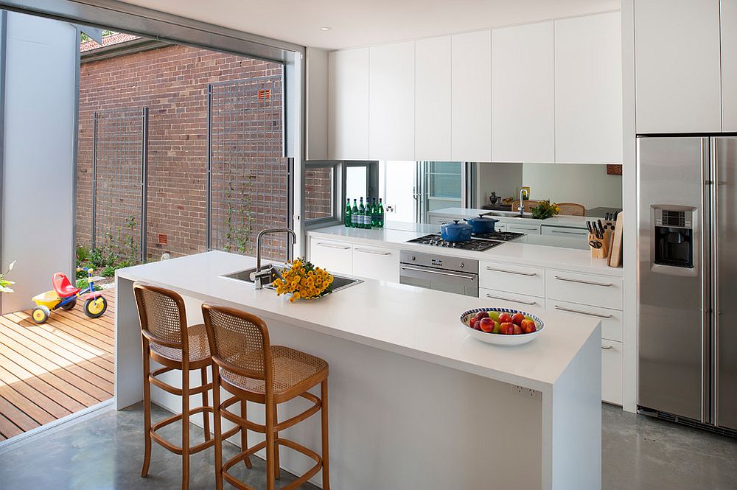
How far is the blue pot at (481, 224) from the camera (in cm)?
453.9
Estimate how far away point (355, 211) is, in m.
5.238
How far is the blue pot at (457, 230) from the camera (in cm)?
431.6
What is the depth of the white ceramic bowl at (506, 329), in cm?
199.4
